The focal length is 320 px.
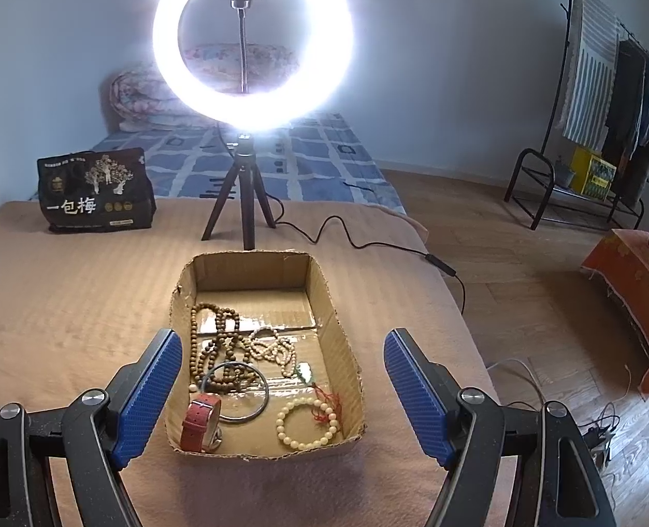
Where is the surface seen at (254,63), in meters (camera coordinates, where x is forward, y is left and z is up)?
(0.940, 0.226, 0.699)

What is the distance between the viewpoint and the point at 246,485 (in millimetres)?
242

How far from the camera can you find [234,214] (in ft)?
1.983

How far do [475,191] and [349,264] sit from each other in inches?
63.23

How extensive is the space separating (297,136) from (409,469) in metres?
1.077

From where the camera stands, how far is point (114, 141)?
0.927 metres

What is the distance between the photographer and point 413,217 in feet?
4.620

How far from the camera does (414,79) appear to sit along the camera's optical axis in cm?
149.6

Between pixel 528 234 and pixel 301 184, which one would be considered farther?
pixel 528 234

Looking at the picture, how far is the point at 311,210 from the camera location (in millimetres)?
645

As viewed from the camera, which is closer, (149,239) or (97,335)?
(97,335)

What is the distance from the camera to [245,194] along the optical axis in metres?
0.452

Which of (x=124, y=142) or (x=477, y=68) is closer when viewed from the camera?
(x=124, y=142)

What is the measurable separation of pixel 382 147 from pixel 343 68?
4.920 feet

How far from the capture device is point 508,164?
1848mm

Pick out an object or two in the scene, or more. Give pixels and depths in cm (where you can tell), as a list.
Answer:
- pale bead necklace [274,349]
- red watch strap [199,422]: 22.7 cm
- shallow cardboard tray [349,344]
- tripod [246,194]: 45.2 cm
- cream bead bracelet [308,424]
- metal bangle [238,391]

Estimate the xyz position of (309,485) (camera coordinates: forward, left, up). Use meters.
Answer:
(0.252, 0.007, -0.214)

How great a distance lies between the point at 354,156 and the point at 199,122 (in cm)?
59.9
